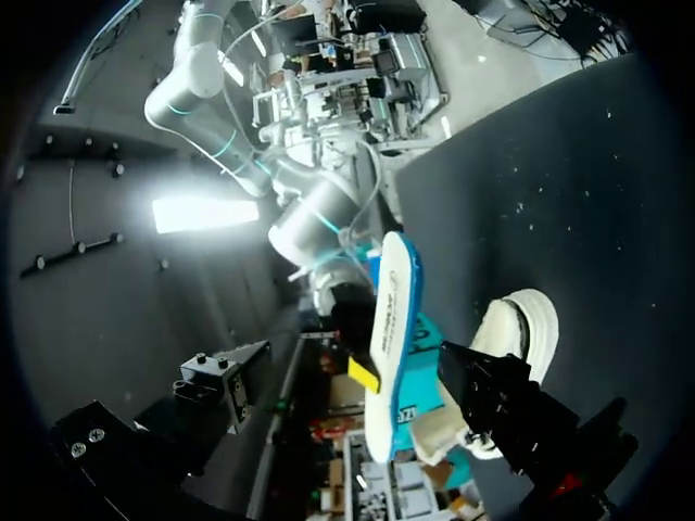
<question>how about the spot at pixel x=462, y=240, is it farther than 0.71 m from the camera
A. No
B. Yes</question>
<answer>A</answer>
<question>how about the spot at pixel x=454, y=392, is it farther than 0.037 m from the camera
A. No
B. Yes</question>
<answer>B</answer>
<question>how about the spot at pixel x=456, y=392, is it farther than 0.14 m from the camera
A. Yes
B. No</question>
<answer>B</answer>
<question>how about the spot at pixel x=428, y=83, is it farther than 0.79 m from the camera
A. Yes
B. No</question>
<answer>A</answer>
<question>how about the spot at pixel x=190, y=278, is it farther than 4 m from the camera
A. No
B. Yes</question>
<answer>A</answer>
